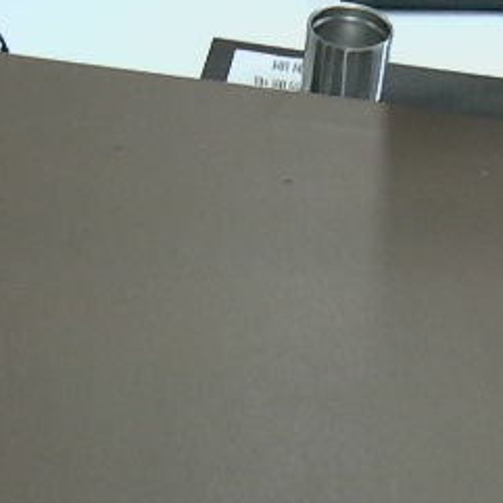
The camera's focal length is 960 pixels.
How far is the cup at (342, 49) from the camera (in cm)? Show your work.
Real size ≈ 5.5 cm
Endpoints: (305, 44), (387, 55)
Size in pixels = √((387 - 305)² + (55 - 44)²) = 83 px
Distance = focal length × real size / size in pixels = 960 × 5.5 / 83 = 63.6 cm
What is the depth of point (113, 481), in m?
0.409
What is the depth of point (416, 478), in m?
0.425
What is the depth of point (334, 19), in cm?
63.9
